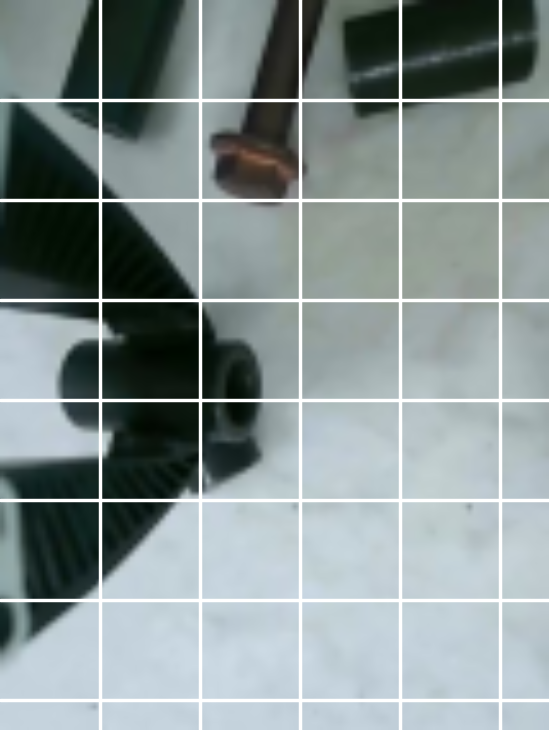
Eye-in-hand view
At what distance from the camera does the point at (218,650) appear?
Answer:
It's 150 millimetres away.
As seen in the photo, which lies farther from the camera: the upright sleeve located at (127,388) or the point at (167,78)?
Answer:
The point at (167,78) lies farther out.
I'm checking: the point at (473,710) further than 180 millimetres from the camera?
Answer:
no
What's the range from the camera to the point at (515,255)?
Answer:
Estimated at 133 millimetres.
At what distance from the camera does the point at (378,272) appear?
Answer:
Roughly 139 millimetres from the viewpoint.
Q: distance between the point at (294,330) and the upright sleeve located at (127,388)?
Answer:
About 40 millimetres apart.
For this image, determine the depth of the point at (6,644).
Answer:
About 74 millimetres.
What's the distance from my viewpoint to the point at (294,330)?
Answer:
143 millimetres.
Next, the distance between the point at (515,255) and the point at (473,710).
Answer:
100 millimetres or so.
